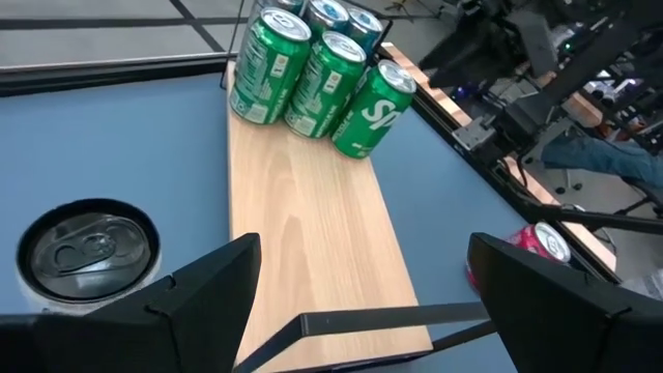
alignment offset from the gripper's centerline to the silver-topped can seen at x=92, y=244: 12.3 centimeters to the left, 2.1 centimeters down.
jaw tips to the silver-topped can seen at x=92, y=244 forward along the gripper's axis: 4.0 centimeters.
